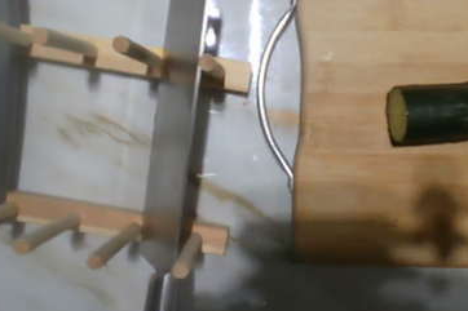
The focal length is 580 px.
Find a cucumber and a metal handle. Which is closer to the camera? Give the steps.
Cucumber: at (446, 112), depth ≈ 35.2 cm
Metal handle: at (286, 20), depth ≈ 39.3 cm
Depths: 35.2 < 39.3
Closer: cucumber
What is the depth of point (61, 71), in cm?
40.4
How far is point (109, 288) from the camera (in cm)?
42.7
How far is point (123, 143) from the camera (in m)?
0.41
